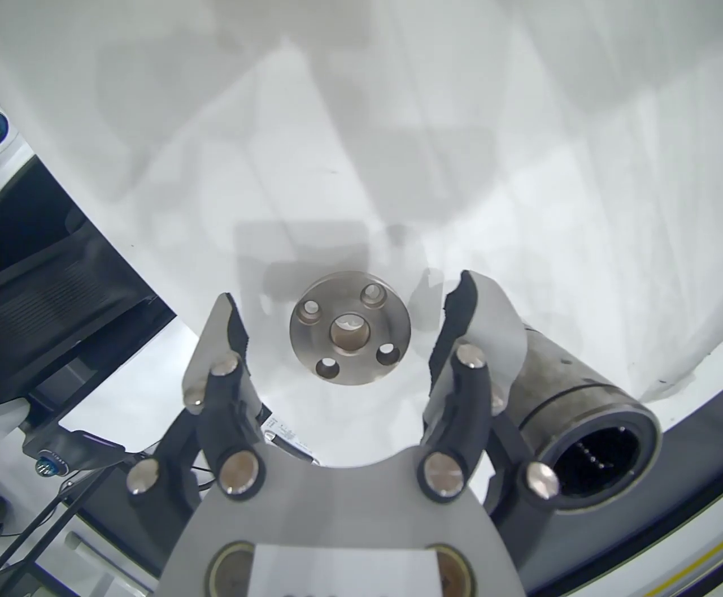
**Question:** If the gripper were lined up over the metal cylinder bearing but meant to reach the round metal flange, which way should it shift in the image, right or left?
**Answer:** left

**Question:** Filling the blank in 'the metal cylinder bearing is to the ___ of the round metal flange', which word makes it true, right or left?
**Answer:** right

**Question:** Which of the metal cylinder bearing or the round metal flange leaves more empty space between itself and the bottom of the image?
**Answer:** the round metal flange

